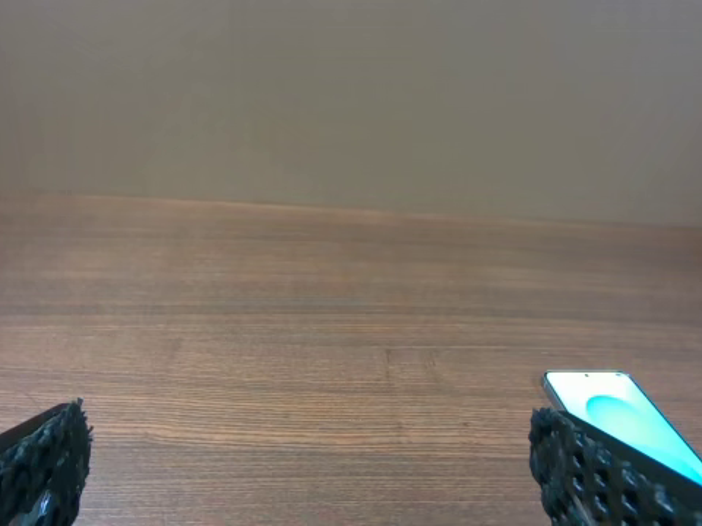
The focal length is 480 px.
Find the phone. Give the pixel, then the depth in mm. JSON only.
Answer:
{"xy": [625, 417], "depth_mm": 343}

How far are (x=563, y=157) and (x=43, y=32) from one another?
0.640m

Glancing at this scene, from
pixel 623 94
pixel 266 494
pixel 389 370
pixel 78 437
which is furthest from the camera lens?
pixel 623 94

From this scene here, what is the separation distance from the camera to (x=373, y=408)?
334 mm

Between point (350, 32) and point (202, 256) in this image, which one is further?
point (350, 32)

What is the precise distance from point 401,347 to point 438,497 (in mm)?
136

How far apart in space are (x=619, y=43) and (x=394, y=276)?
0.385 m

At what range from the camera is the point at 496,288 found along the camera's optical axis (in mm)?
495

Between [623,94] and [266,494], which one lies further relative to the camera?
[623,94]

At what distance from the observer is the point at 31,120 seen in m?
0.542

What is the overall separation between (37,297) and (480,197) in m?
0.529

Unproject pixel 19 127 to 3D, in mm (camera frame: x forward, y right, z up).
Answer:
(545, -402, 164)

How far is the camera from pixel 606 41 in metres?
0.562

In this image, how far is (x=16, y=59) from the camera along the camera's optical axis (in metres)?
0.507

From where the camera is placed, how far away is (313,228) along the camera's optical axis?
22.62 inches

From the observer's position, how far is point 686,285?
1.789 ft

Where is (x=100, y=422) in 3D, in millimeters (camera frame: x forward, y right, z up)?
(293, -162, -103)

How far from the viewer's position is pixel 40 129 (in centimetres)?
54.8
